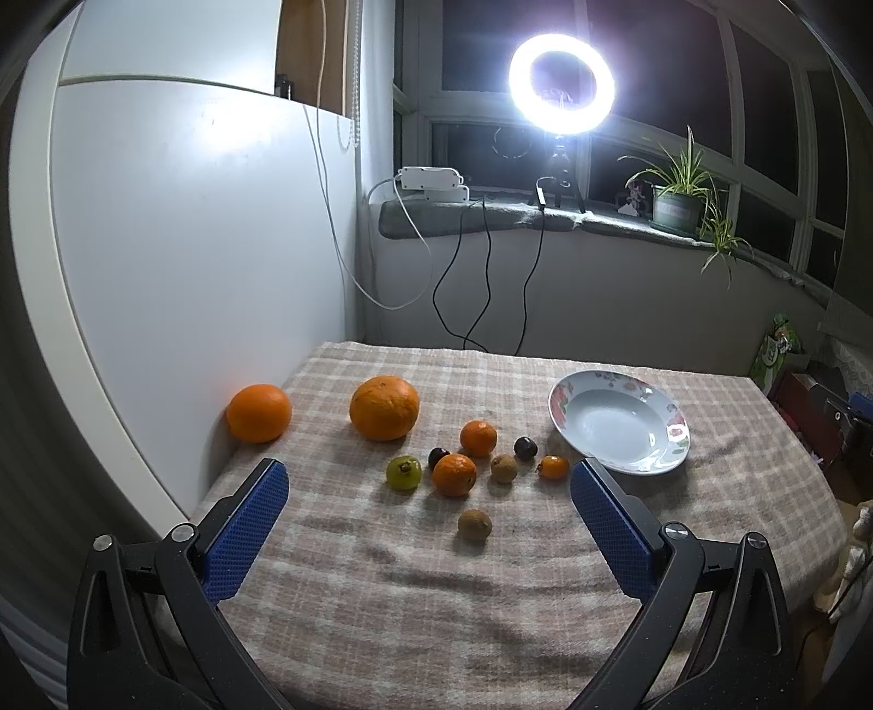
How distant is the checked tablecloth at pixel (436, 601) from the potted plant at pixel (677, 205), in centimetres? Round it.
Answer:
~90 cm
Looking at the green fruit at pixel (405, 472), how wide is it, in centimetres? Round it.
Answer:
Around 3 cm across.
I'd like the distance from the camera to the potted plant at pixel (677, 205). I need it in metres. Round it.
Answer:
Estimated at 0.59 m.
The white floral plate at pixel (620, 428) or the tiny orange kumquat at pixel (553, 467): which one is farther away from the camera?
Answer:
The white floral plate, it's more distant.
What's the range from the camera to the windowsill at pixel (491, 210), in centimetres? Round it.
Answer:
It's about 63 cm away.
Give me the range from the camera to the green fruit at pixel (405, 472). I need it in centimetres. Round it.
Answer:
28 cm.
